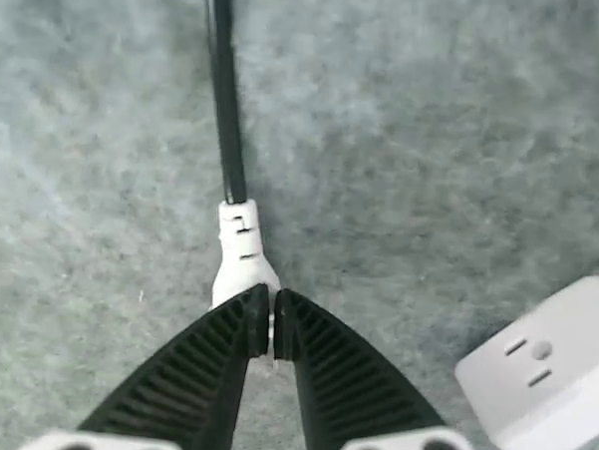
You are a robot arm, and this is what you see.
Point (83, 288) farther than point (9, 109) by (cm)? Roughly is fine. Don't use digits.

two centimetres

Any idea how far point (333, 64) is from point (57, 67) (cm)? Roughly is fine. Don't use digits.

seven centimetres

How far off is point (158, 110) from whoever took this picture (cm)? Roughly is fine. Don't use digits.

eleven centimetres

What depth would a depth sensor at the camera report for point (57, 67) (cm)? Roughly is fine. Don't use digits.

eleven centimetres

